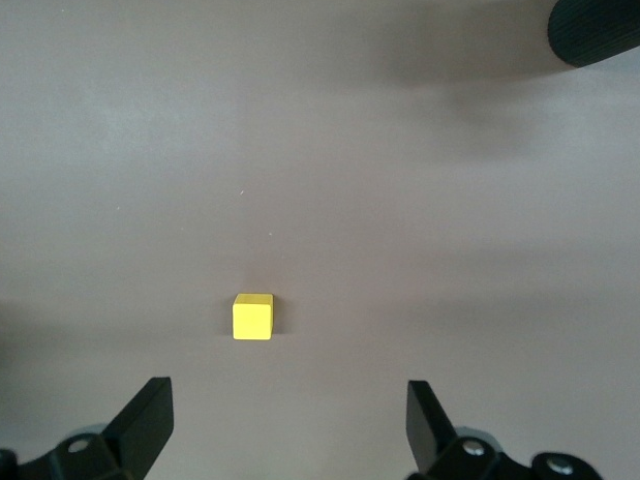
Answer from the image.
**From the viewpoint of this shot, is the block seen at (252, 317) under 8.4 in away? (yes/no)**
No

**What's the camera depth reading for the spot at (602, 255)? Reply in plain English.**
About 21.9 in from the camera.

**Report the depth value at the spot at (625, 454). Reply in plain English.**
Its depth is about 24.2 in.

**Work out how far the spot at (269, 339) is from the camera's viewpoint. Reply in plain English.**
About 22.9 in from the camera.

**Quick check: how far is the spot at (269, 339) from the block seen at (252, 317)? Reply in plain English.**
That's roughly 2.9 in.

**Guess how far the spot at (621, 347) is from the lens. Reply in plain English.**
About 22.9 in.

